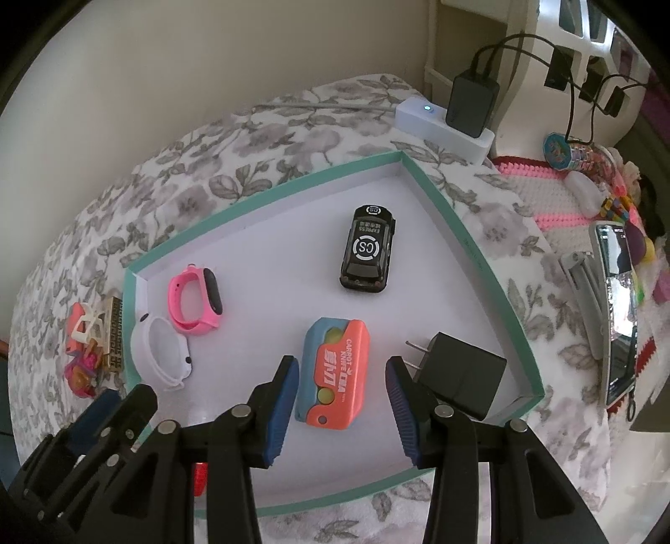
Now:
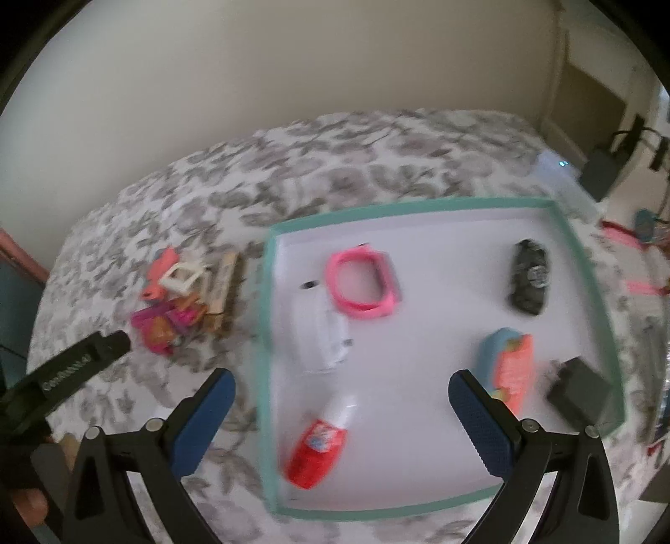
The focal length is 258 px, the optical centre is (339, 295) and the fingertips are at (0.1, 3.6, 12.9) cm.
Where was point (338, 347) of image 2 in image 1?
[182, 365]
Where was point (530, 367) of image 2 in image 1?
[361, 357]
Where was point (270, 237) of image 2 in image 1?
[128, 278]
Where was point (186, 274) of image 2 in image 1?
[87, 324]
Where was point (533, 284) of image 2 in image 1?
[360, 258]
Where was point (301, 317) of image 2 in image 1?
[135, 349]
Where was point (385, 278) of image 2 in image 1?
[203, 294]
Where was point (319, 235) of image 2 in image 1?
[167, 262]
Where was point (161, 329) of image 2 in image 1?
[78, 376]
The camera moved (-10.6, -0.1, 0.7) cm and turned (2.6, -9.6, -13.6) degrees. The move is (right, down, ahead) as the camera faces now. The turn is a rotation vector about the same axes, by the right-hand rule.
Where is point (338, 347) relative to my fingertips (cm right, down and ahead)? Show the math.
In image 1: (182, 365)
Lens distortion: too large to triangulate
Estimated depth ≈ 18.2 cm
Right of the camera = (x − centre x) × depth / focal length = (338 − 339) × 18.2 / 258 = -0.1 cm
Down from the camera = (y − centre y) × depth / focal length = (347 − 295) × 18.2 / 258 = 3.7 cm
From the fingertips = (right, down, depth) − fingertips = (-0.1, 3.7, 18.2) − (0.1, 3.6, 12.9) = (-0.2, 0.1, 5.3) cm
Would closing now pinch that exact spot? no
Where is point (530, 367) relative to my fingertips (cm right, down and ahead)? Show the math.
In image 1: (361, 357)
Lens distortion: too large to triangulate
Estimated depth ≈ 14.2 cm
Right of the camera ≈ 13.7 cm
Down from the camera ≈ 5.2 cm
From the fingertips = (right, down, depth) − fingertips = (13.7, 5.2, 14.2) − (0.1, 3.6, 12.9) = (13.6, 1.6, 1.3) cm
Would closing now pinch that exact spot? no
